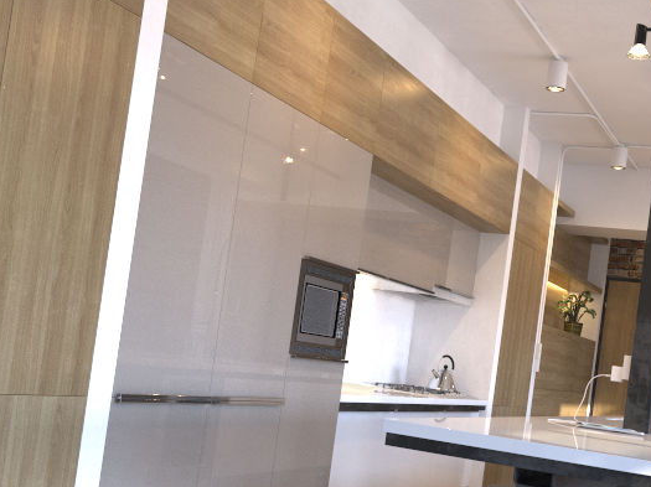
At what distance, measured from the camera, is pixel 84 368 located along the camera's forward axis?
326 cm

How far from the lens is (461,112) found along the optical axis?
6727mm

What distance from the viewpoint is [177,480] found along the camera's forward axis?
3.79 meters

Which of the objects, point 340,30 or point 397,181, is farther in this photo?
point 397,181

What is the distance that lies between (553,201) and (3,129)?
20.2 feet

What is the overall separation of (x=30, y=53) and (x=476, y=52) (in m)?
3.85

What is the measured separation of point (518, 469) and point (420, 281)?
146 inches

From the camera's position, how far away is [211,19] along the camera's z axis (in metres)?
3.75

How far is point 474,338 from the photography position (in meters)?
7.39

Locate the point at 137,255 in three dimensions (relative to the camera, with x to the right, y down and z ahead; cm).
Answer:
(-59, 4, 346)

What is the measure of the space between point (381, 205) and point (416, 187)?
0.25m

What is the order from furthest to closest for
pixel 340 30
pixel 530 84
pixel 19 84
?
pixel 530 84 → pixel 340 30 → pixel 19 84

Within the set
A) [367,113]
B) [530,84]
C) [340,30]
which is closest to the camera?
[340,30]

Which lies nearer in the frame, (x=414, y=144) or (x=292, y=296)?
(x=292, y=296)

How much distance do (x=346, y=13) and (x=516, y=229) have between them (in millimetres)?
2895

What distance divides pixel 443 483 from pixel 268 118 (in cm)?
335

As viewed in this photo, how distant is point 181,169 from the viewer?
3658 millimetres

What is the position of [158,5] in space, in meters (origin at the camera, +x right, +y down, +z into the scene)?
(-0.52, -0.74, 3.46)

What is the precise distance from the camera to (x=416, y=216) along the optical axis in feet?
20.7

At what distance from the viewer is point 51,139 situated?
3049 millimetres

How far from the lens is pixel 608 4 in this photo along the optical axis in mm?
5286

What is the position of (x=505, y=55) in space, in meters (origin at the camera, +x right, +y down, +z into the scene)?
(1.03, -1.07, 6.35)
